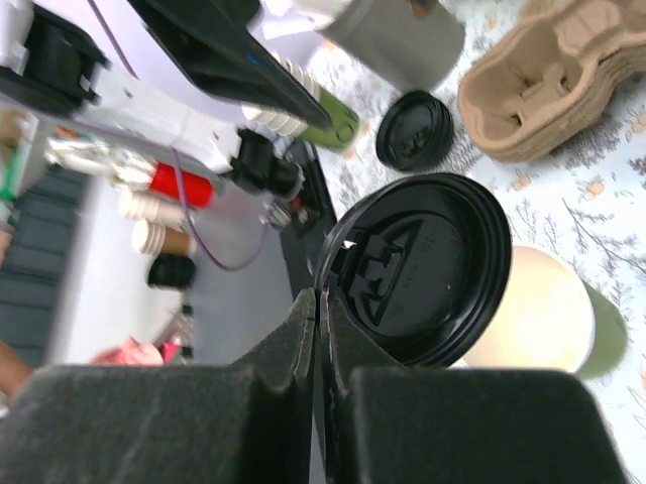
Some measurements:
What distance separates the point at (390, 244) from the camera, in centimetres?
About 16.6 centimetres.
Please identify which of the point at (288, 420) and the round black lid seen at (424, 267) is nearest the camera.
The point at (288, 420) is nearer.
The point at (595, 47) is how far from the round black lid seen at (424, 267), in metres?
Close to 0.237 metres.
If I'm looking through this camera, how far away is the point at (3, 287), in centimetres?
I'd estimate 216.5 centimetres.
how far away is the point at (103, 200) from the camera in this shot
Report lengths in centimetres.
270.4 centimetres, roughly.
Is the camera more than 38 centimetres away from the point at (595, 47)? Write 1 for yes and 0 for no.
0
